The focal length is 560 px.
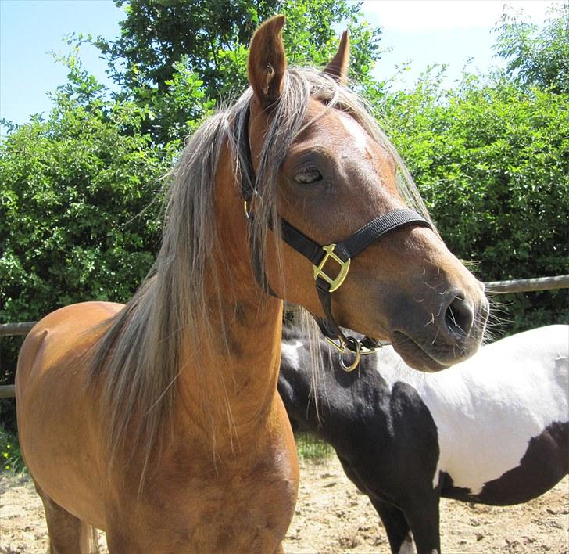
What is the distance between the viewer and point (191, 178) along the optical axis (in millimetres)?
1556

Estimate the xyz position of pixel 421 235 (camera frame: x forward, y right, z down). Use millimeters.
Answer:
(1233, 302, -90)

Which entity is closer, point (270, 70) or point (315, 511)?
point (270, 70)

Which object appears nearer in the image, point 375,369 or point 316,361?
point 316,361

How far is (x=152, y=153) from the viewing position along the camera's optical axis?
556cm

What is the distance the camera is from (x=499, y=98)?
841cm

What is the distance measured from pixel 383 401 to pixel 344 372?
0.79 ft

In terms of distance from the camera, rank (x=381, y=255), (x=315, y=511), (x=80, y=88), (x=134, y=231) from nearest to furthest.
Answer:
(x=381, y=255)
(x=315, y=511)
(x=134, y=231)
(x=80, y=88)

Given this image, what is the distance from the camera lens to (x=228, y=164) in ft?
5.02

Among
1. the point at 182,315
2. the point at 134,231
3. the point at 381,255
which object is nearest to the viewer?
the point at 381,255

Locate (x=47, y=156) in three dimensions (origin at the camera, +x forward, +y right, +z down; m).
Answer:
(5.44, -2.30, -1.17)

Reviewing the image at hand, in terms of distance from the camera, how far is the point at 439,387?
2850 millimetres

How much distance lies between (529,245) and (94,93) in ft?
17.2

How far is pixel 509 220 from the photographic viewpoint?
582 centimetres

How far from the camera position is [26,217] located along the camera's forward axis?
5129 mm

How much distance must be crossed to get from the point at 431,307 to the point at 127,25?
7.36 meters

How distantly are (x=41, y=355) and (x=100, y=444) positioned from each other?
3.65ft

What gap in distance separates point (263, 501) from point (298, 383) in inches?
47.8

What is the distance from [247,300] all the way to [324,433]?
1.45 meters

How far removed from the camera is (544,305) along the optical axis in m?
5.88

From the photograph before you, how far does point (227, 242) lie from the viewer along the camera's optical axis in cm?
155

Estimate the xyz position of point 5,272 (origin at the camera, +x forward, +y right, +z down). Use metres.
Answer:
(5.01, -2.50, -0.04)
